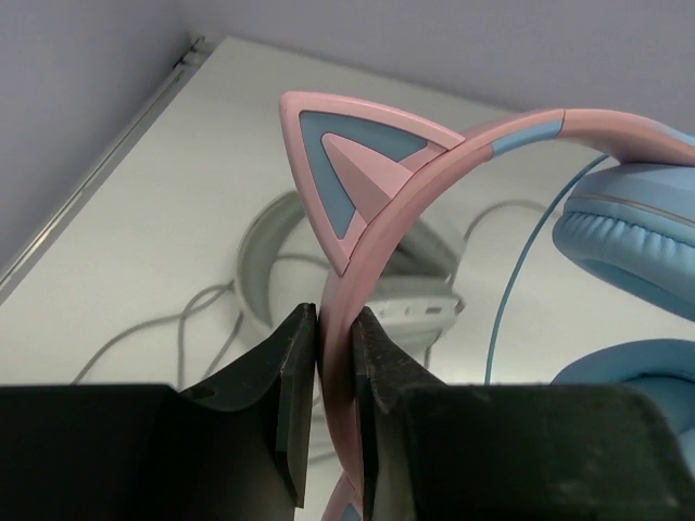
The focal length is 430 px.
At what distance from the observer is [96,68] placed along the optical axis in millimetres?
521

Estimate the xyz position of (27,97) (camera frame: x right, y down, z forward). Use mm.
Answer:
(-348, -182, 452)

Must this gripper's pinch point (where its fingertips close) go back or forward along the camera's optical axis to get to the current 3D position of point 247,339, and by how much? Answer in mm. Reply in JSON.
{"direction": "forward", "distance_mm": 256}

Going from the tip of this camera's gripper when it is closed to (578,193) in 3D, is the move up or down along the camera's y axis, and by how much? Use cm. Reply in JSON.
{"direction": "up", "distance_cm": 4.3}

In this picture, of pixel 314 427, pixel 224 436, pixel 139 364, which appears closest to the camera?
pixel 224 436

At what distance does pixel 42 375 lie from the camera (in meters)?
0.39

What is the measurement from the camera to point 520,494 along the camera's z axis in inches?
1.13

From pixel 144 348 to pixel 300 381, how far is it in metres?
0.36

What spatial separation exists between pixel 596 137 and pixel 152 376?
1.281 feet

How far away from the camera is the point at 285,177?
49.8 cm

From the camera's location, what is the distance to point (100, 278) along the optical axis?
435 mm

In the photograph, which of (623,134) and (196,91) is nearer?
(623,134)

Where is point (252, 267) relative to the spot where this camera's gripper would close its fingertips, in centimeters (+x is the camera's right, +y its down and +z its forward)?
(-8.6, -1.5, 24.7)

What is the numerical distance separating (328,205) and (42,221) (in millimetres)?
493

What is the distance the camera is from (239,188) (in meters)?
0.49

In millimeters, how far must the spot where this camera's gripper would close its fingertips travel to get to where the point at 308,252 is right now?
303

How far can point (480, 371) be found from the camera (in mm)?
392

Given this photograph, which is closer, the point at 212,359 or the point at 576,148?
the point at 212,359

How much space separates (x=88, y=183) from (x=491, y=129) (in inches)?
20.65

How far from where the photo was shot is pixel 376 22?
52.2 centimetres

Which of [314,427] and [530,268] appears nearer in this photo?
[314,427]

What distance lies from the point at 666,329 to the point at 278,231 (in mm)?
393

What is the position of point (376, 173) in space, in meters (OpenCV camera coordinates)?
(0.007, -0.027, 0.122)

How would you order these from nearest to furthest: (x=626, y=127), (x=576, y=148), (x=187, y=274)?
(x=626, y=127) → (x=187, y=274) → (x=576, y=148)

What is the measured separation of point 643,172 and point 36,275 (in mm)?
519

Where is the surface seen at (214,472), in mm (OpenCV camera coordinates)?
(-16, 25, 50)

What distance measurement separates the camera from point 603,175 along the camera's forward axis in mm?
148
